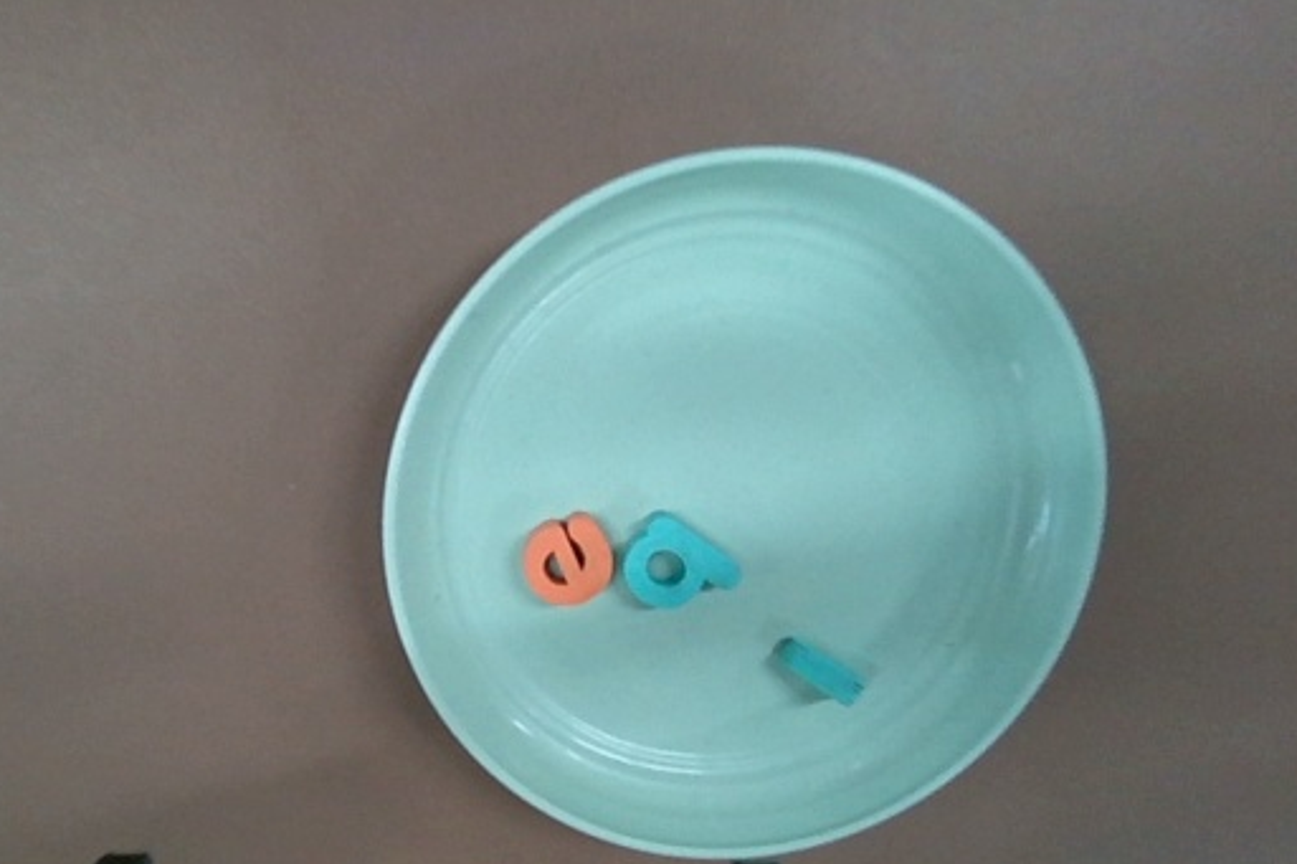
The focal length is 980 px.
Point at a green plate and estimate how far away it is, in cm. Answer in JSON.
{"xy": [781, 345], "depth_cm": 27.6}
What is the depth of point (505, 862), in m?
0.314
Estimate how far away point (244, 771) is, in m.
0.301
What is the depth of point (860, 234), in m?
0.261
